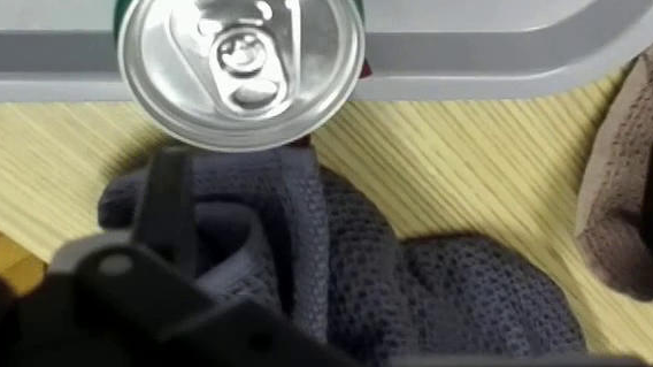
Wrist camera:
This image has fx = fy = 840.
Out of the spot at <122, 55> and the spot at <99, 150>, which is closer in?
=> The spot at <122, 55>
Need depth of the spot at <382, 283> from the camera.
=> Around 324 millimetres
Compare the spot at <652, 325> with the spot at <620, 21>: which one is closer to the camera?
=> The spot at <620, 21>
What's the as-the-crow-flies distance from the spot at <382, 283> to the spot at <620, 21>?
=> Around 128 millimetres
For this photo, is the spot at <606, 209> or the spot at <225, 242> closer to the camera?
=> The spot at <225, 242>
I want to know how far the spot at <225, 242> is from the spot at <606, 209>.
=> Around 163 millimetres
